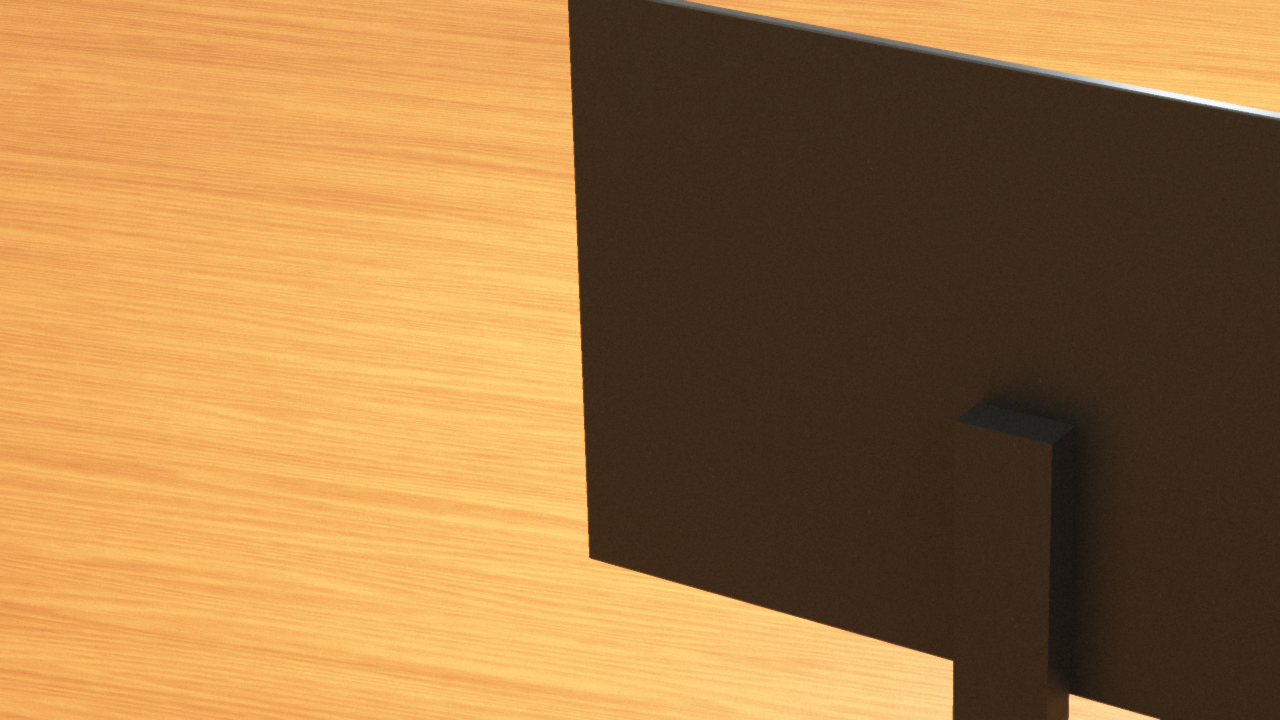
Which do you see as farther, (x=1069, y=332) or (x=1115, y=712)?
(x=1115, y=712)

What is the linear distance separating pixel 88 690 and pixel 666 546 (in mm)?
393

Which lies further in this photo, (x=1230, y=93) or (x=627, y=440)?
(x=1230, y=93)

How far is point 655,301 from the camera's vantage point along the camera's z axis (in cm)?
202.0

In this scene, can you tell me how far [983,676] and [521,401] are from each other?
27.68 inches

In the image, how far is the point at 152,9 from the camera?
335.7 centimetres

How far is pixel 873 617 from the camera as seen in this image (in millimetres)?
2017

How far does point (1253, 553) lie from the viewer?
6.125ft

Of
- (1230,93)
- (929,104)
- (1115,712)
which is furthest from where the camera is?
(1230,93)

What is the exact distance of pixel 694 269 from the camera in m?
2.00

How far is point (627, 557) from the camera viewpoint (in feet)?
6.89

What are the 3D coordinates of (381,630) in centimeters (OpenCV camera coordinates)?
(-15.8, 16.5, 230.4)

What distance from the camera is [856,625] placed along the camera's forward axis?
6.645 feet

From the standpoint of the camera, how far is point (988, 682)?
6.415 ft

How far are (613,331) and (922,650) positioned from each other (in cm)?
23.9

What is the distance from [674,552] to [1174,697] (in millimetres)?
303

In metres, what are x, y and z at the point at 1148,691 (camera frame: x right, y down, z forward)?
(0.260, 0.170, 1.934)

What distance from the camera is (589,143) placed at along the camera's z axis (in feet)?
6.58

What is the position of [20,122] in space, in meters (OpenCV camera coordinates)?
(-0.510, -0.196, 3.110)

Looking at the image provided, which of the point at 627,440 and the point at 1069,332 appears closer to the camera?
the point at 1069,332

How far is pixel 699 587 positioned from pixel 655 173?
24.2 cm

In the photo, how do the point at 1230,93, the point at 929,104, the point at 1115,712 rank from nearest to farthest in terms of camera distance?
the point at 929,104, the point at 1115,712, the point at 1230,93

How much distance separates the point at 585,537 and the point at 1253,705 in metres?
0.62
